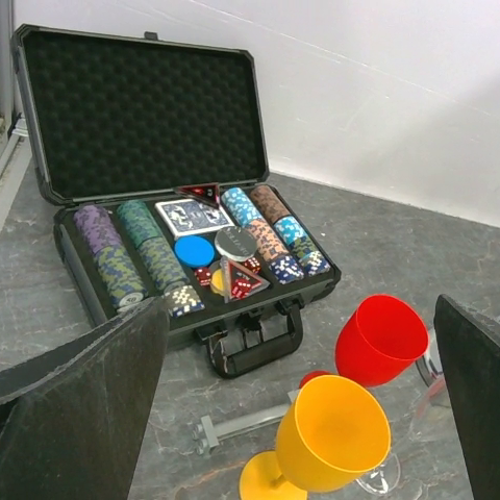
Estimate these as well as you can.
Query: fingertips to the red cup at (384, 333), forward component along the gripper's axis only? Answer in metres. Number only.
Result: 0.167
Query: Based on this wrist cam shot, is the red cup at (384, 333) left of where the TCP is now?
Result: No
